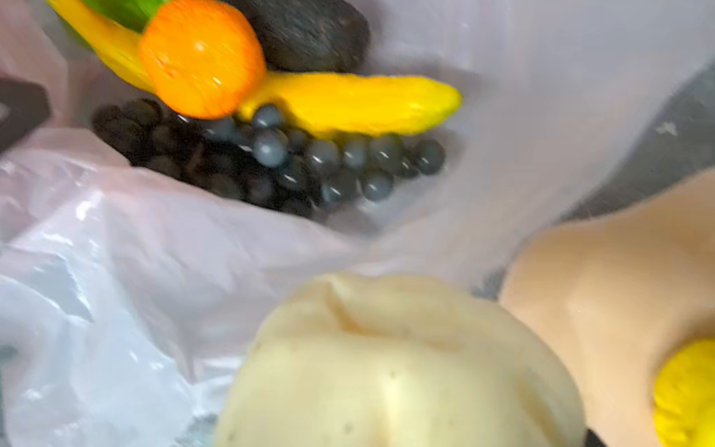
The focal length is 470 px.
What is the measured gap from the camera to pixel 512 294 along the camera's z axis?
0.20m

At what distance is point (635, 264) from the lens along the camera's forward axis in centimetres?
22.1

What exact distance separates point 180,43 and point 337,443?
0.20 m

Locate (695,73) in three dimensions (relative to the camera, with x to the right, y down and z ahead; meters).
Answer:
(0.200, -0.083, 0.246)

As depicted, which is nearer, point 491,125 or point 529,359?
point 529,359

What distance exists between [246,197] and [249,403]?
0.19 metres

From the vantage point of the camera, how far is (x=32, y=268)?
0.685ft

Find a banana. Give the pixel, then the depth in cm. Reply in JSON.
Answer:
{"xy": [357, 101], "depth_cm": 24.5}

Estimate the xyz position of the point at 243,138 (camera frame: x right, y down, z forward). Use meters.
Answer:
(-0.059, -0.044, 0.261)

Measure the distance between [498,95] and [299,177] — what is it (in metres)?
0.12

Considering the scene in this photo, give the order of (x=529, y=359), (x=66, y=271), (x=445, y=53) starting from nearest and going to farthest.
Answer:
(x=529, y=359), (x=66, y=271), (x=445, y=53)

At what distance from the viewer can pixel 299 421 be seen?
0.223 feet

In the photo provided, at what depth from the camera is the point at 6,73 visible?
0.731 ft

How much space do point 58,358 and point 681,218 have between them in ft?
0.90

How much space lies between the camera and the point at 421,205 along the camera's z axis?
0.28m

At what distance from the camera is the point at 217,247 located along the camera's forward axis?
217 millimetres

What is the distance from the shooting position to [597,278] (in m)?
0.22

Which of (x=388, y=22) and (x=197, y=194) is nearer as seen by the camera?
(x=197, y=194)
